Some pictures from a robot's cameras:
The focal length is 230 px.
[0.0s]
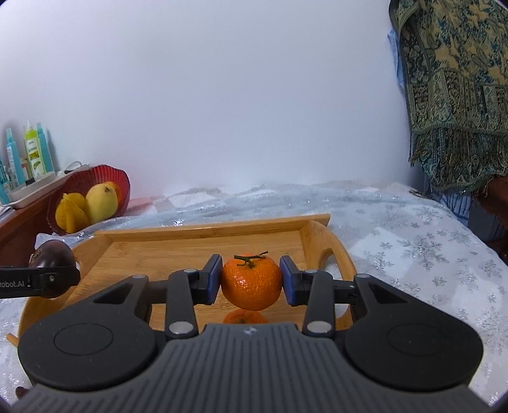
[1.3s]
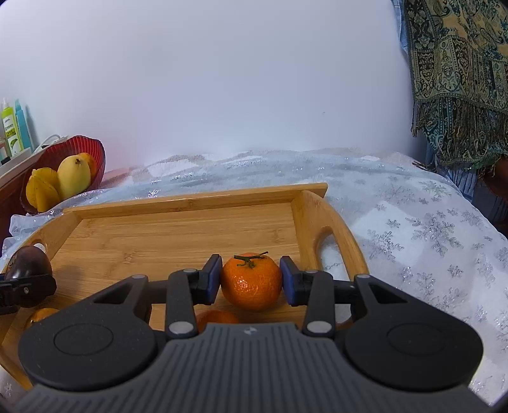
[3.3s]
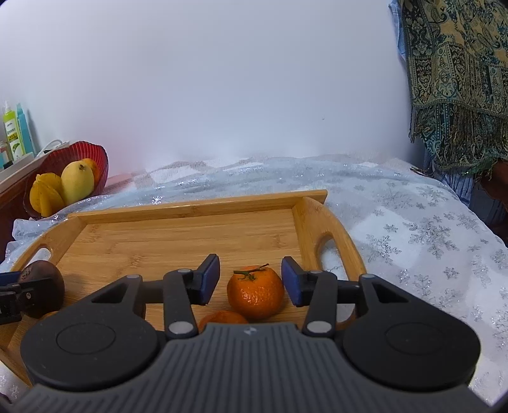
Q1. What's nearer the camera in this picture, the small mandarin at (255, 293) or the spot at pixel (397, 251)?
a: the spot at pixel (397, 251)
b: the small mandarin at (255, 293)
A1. b

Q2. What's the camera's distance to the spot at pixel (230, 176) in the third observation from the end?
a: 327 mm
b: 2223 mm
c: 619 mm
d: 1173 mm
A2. c

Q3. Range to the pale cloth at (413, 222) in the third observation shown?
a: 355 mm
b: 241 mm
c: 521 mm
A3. b

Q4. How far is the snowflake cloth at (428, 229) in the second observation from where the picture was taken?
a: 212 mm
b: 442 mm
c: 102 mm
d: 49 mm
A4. a

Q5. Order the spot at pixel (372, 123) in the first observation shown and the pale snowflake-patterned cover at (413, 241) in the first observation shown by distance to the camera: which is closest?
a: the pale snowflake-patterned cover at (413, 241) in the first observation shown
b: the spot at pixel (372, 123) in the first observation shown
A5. a

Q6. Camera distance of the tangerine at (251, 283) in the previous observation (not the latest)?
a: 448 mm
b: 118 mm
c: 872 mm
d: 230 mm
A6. b

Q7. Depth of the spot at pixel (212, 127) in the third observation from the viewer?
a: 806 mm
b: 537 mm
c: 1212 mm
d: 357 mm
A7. b

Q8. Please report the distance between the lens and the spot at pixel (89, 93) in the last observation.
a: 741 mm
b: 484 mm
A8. b

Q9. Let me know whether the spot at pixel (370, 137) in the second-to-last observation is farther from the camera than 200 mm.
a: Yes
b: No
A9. a

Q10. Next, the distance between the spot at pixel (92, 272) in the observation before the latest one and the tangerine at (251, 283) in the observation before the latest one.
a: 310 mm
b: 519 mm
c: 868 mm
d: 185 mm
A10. d

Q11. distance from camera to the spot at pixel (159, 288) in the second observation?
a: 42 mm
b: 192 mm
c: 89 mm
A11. c

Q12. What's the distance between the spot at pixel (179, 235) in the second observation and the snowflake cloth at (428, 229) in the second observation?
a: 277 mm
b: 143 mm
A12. a

